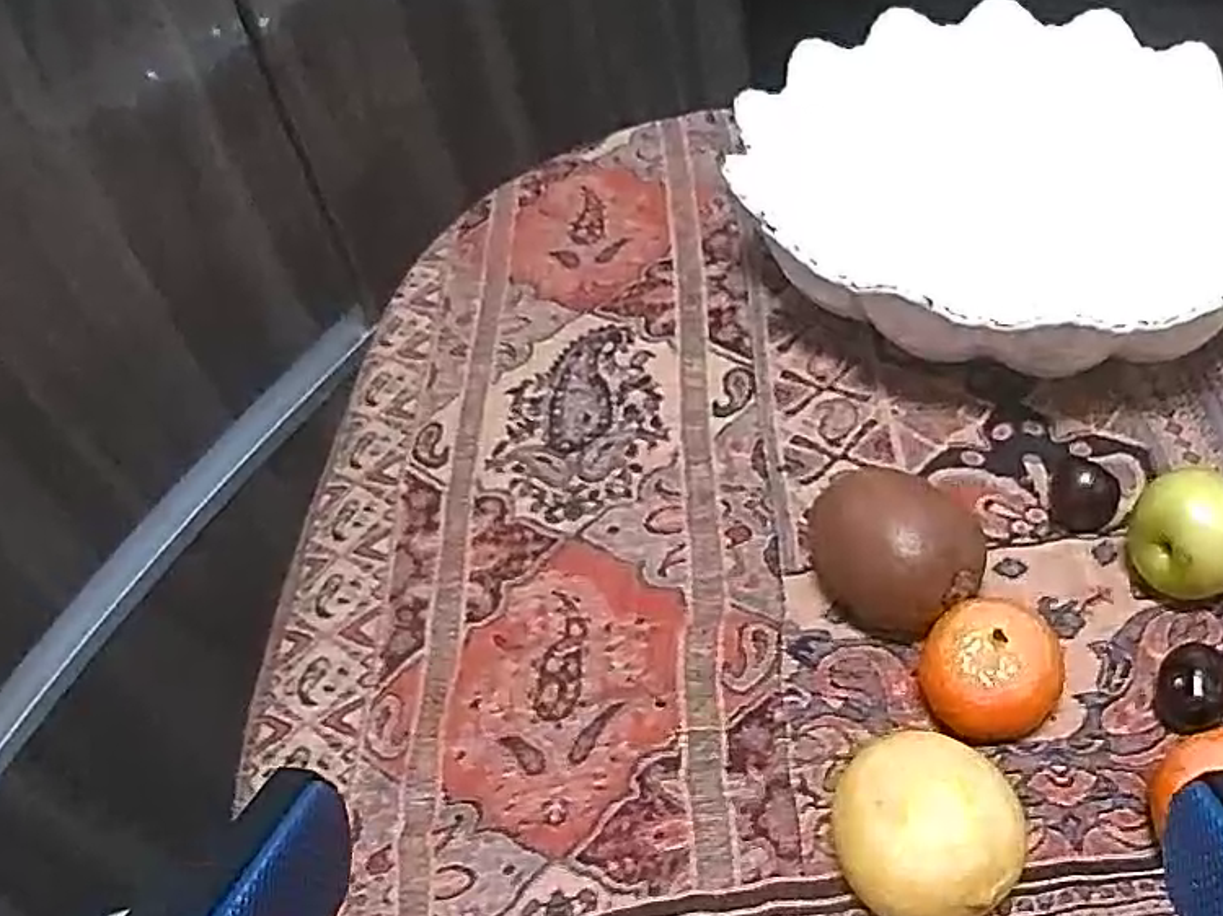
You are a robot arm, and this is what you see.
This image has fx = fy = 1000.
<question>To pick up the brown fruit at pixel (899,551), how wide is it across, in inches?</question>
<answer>2 in</answer>
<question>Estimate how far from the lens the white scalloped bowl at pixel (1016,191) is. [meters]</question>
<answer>0.51 m</answer>
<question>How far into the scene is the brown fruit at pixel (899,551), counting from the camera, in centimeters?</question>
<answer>33 cm</answer>
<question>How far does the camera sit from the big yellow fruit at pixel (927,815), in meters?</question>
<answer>0.26 m</answer>
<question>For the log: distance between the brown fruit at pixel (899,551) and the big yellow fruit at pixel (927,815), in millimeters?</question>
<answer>95 mm</answer>
